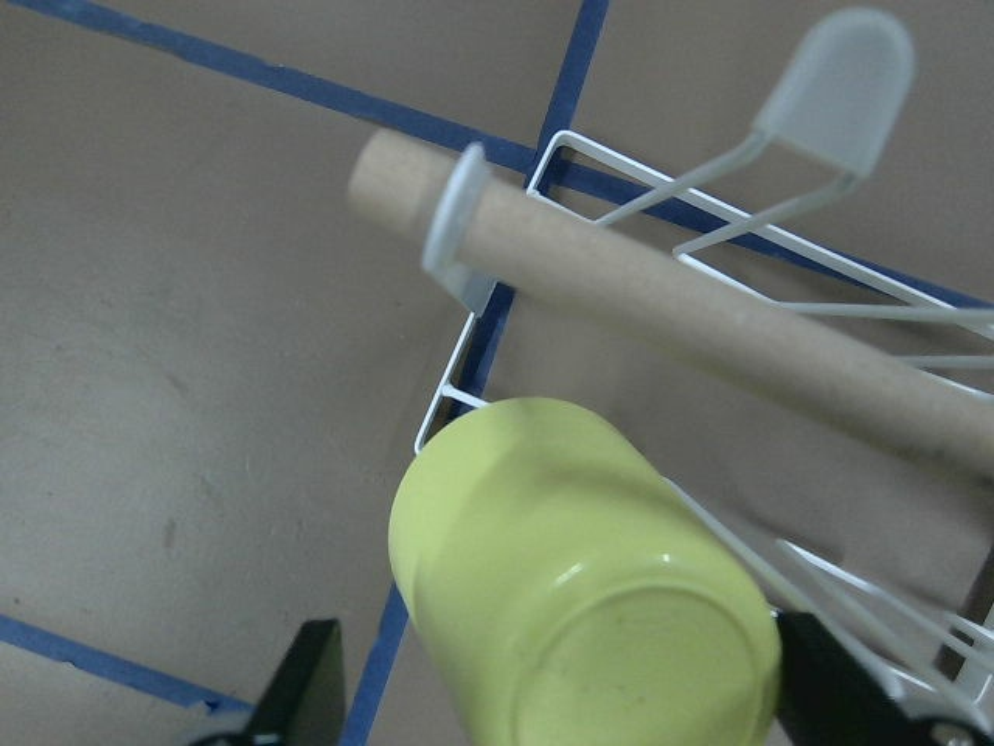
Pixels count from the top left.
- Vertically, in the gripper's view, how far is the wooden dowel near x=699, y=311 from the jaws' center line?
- Up 72 mm.
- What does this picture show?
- It shows a gripper's view of a yellow-green cup beside a white wire rack and a wooden rod, over a surface marked with blue tape.
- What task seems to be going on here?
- Handling a cup at a wire rack
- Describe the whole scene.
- A yellow-green cup, seen from its base, is between dark gripper fingers in the foreground. Behind it is a white wire rack with a round wooden rod resting across it. The rack sits on a brownish-grey surface marked with lines of blue tape.
